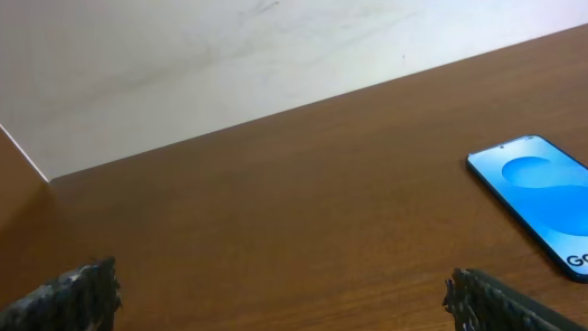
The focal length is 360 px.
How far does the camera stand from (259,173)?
0.484 metres

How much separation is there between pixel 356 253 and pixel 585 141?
0.807ft

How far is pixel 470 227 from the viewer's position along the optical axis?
1.002ft

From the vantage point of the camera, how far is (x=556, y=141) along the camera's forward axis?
35.7 cm

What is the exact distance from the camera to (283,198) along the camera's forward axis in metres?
0.422

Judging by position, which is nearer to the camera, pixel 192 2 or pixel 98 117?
pixel 192 2

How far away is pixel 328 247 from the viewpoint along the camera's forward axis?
1.105ft

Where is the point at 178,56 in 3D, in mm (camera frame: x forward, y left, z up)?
(579, 187, 176)

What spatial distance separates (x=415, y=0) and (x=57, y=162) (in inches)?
27.58

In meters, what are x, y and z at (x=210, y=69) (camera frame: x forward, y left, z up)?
(0.591, 0.137, 0.157)

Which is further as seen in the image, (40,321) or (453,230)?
(453,230)

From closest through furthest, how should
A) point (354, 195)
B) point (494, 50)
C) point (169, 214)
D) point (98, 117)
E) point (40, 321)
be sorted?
point (40, 321) → point (354, 195) → point (169, 214) → point (494, 50) → point (98, 117)

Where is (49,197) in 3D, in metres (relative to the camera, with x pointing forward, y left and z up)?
(0.639, 0.436, -0.057)

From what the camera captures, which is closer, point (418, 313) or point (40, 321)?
point (40, 321)

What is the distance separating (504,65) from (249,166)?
39.3cm

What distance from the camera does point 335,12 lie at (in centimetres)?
53.9

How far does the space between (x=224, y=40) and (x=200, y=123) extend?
0.156m

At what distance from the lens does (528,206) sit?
0.296 metres

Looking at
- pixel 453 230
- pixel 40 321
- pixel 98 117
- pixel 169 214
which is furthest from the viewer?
pixel 98 117

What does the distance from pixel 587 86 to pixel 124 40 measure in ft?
2.086

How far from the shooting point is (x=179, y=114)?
2.083 feet

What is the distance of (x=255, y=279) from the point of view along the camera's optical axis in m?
0.333

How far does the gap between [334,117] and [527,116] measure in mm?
247
